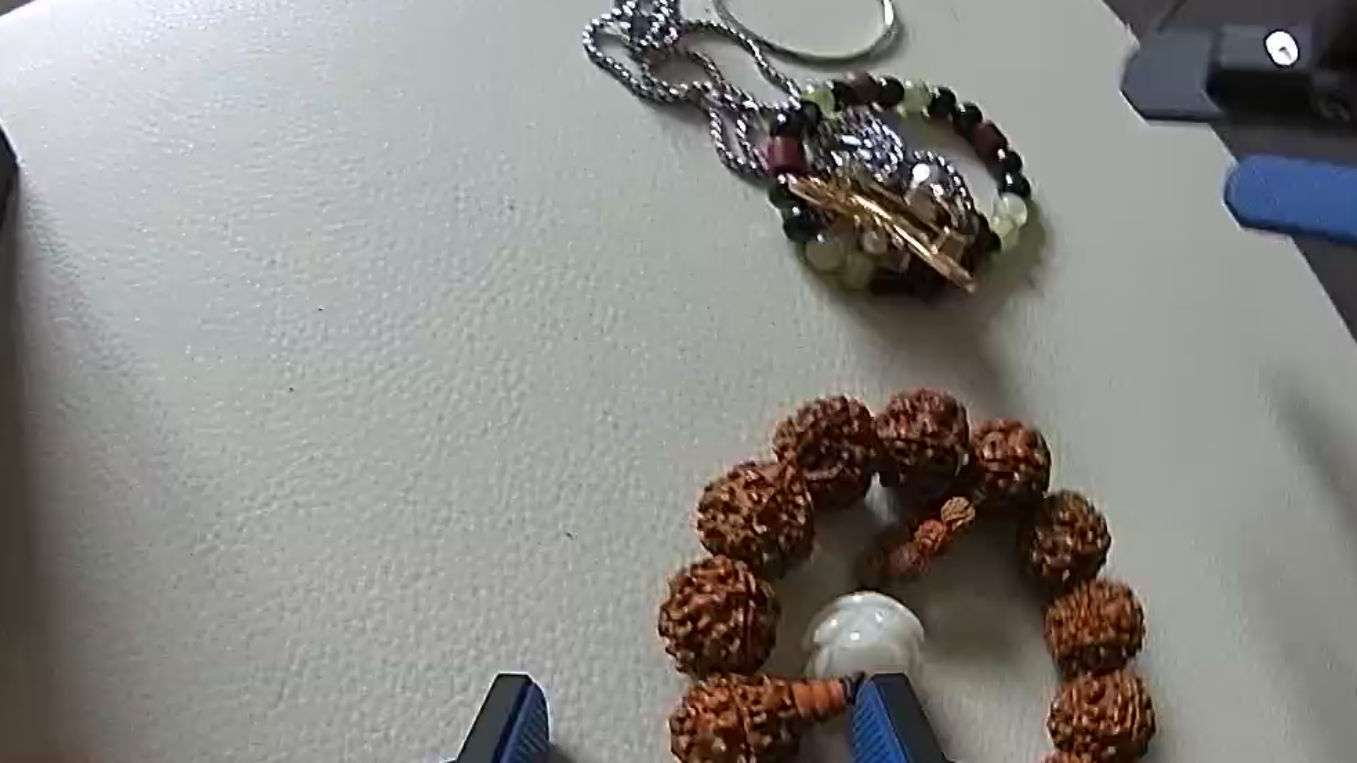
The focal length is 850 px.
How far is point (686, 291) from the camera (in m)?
0.156
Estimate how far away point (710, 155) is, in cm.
16.9
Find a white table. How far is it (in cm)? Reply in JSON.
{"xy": [341, 342], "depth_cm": 13.8}
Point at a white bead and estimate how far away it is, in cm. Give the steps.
Pixel: (862, 632)
Endpoints: (806, 635), (924, 635)
Size in the image = 924 − 806 = 118 px
True size ≈ 1.8 cm
Distance = focal length × true size / size in the image = 850 × 1.8 / 118 = 13.0 cm
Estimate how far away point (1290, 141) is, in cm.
45.2
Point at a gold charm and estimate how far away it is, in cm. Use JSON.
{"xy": [884, 225], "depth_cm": 15.7}
